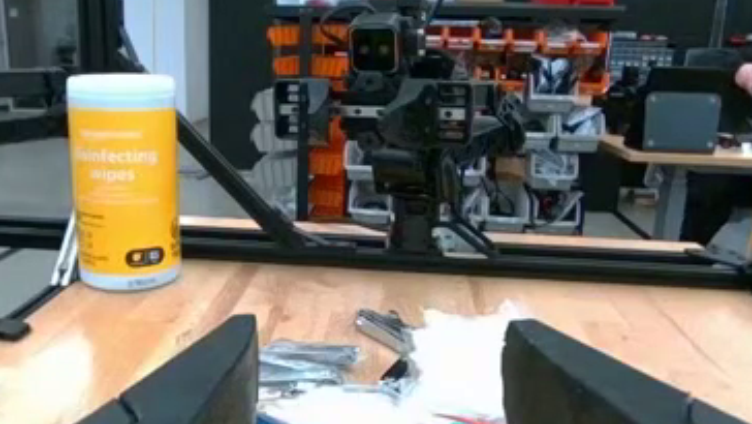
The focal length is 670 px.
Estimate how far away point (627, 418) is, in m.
0.07
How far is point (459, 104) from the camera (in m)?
0.58
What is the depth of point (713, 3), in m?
4.62
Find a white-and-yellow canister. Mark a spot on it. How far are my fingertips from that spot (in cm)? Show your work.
Where the fingertips would meet: at (376, 339), depth ~ 10.9 cm
White-and-yellow canister: at (122, 102), depth ~ 64.3 cm
Ahead = object depth - fingertip depth = 64.3 - 10.9 = 53.4 cm
Right of the fingertips ~ -19.3 cm
Down from the fingertips ~ -13.7 cm
Distance = sqrt(ahead**2 + right**2 + down**2) = sqrt(53.4**2 + (-19.3)**2 + (-13.7)**2) = 58.4 cm
